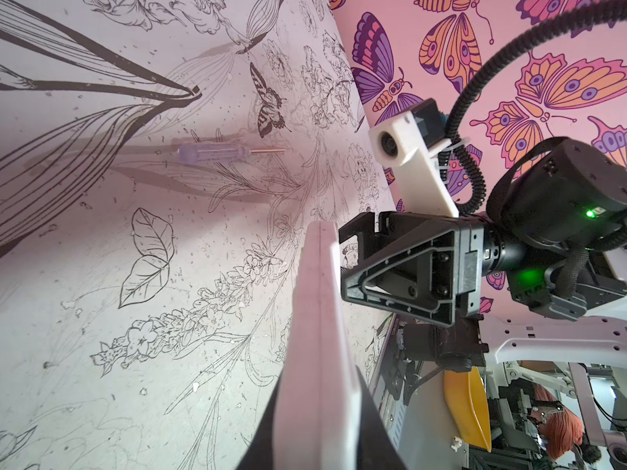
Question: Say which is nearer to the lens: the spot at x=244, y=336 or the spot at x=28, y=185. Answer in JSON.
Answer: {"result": "spot at x=28, y=185"}

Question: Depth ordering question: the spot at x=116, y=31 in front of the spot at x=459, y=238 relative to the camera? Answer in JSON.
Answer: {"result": false}

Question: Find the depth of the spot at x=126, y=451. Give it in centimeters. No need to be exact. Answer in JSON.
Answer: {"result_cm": 17}

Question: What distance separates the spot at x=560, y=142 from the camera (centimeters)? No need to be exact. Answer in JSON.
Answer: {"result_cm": 19}

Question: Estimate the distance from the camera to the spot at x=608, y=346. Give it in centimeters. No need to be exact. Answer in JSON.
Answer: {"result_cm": 34}

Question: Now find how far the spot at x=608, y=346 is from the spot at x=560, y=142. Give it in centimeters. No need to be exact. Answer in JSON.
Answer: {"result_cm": 32}

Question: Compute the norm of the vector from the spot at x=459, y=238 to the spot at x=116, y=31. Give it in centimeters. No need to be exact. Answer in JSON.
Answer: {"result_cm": 29}

